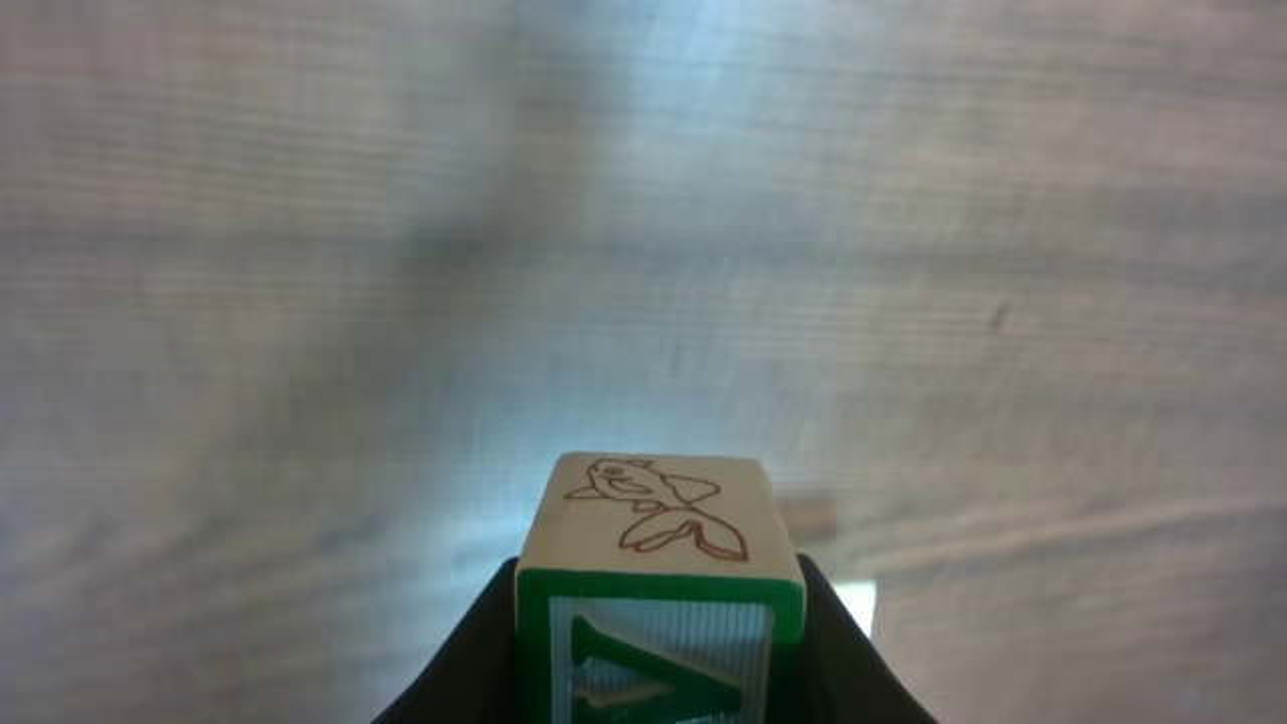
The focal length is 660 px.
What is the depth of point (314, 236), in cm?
17.6
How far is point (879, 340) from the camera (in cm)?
20.2
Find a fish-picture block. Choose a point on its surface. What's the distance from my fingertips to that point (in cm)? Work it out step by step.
Where the fingertips would meet: at (639, 594), depth ≈ 9.5 cm
Fish-picture block: at (658, 582), depth ≈ 7.2 cm
Forward = object depth − fingertip depth = 7.2 − 9.5 = -2.3 cm
Right of the fingertips ≈ 0.2 cm
Down from the fingertips ≈ -1.0 cm
Distance = √(forward² + right² + down²) = √((-2.3)² + 0.2² + (-1.0)²) = 2.5 cm
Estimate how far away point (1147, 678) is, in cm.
26.3
